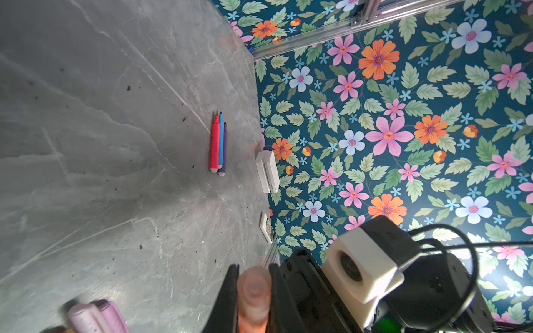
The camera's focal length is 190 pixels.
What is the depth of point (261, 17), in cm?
56.1
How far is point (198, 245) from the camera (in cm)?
33.3
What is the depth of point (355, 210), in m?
0.736
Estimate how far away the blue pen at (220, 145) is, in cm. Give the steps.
Physical size ~ 12.1 cm
Edges: (220, 168), (221, 112)
Size in the image = sqrt((221 - 220)**2 + (168 - 112)**2) = 56 px
Distance = focal length * physical size / size in the image = 190 * 12.1 / 56 = 41.1 cm
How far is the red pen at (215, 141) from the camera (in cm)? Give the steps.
Physical size ~ 12.0 cm
Edges: (214, 172), (216, 114)
Size in the image = sqrt((216 - 214)**2 + (172 - 114)**2) = 58 px
Distance = focal length * physical size / size in the image = 190 * 12.0 / 58 = 39.3 cm
